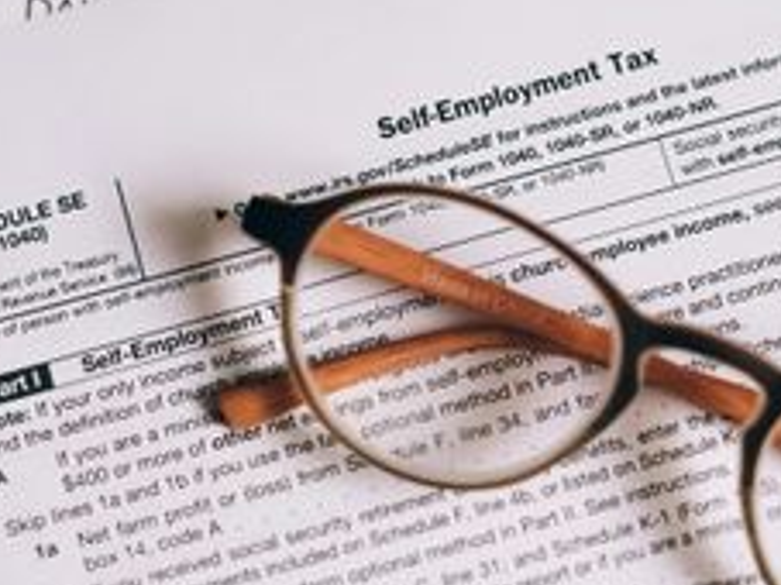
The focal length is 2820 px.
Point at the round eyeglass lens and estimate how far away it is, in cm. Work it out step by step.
Position in the image: (448, 338)
Opposite edges: (297, 270), (607, 407)
Size in pixels = sqrt((607 - 297)^2 + (407 - 270)^2) = 339 px
True size: about 4.8 cm
Depth = focal length * true size / size in pixels = 2820 * 4.8 / 339 = 39.9 cm
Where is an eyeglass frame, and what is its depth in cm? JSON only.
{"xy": [627, 390], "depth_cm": 39.2}
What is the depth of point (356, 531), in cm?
39.6
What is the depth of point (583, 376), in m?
0.399
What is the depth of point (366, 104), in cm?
40.7
